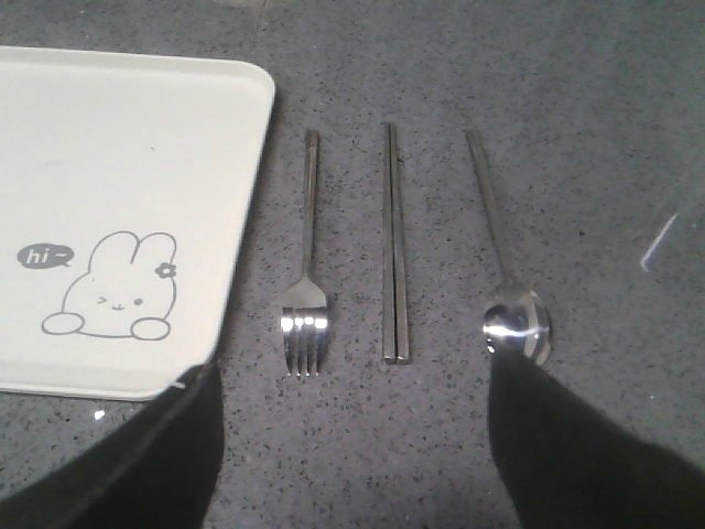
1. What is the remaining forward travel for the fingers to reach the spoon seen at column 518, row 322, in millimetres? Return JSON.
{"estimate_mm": 167}
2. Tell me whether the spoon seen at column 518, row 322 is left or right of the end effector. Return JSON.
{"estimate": "right"}
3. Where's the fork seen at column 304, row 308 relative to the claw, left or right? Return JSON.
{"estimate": "left"}
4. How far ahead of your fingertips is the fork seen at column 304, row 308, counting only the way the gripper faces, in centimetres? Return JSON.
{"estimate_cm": 16.7}
